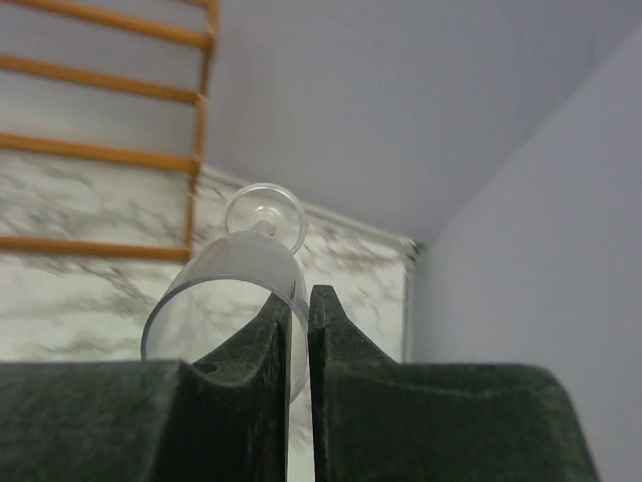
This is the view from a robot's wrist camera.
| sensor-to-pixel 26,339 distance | 44.7 cm |
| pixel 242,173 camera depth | 67.9 cm |
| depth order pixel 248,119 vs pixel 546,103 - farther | pixel 248,119 |
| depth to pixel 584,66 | 46.8 cm |
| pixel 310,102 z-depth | 56.0 cm |
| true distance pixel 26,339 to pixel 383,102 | 52.9 cm |
